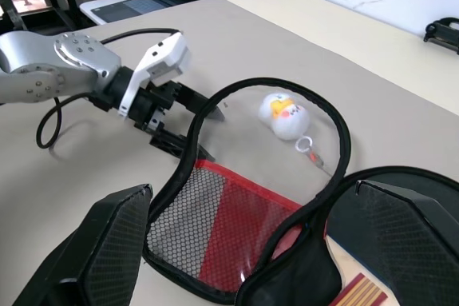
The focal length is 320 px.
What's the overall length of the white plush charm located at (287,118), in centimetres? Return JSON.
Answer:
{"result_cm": 7.0}
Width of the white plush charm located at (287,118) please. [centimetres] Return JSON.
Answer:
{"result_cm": 4.4}
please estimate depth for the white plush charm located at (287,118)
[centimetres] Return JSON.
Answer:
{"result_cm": 39.6}
